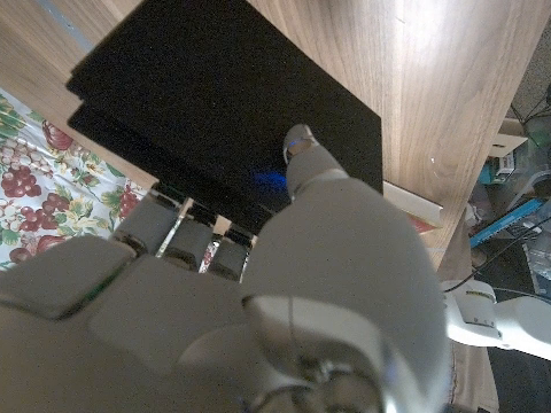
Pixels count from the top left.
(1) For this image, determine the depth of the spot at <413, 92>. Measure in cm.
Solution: 30.7 cm or so.
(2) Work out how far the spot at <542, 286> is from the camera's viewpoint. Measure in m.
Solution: It's about 1.731 m away.
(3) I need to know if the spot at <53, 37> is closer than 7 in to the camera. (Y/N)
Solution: N
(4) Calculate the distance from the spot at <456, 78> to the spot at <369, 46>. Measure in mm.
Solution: My estimate is 100 mm.
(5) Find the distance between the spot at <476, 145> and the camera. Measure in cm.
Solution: Maybe 35.8 cm.
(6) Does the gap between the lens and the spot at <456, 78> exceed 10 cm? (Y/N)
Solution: Y
